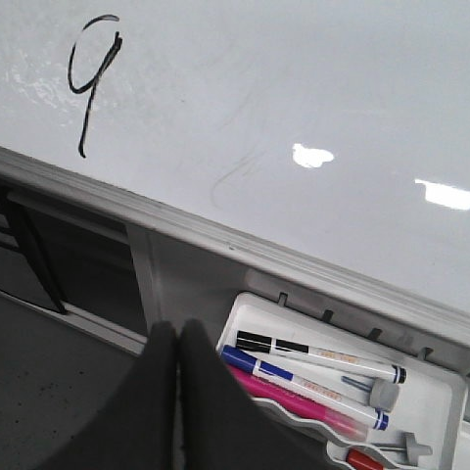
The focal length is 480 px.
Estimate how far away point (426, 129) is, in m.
0.262
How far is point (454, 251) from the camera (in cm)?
26.9
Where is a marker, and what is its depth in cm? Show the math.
Location: (249, 342)
Opposite edges: (237, 339), (405, 376)
Span in pixels = sqrt((405 - 237)^2 + (376 - 339)^2) = 172 px
Actual span ≈ 14.3 cm
Distance = focal length * actual span / span in pixels = 480 * 14.3 / 172 = 39.9 cm
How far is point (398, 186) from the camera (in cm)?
27.2
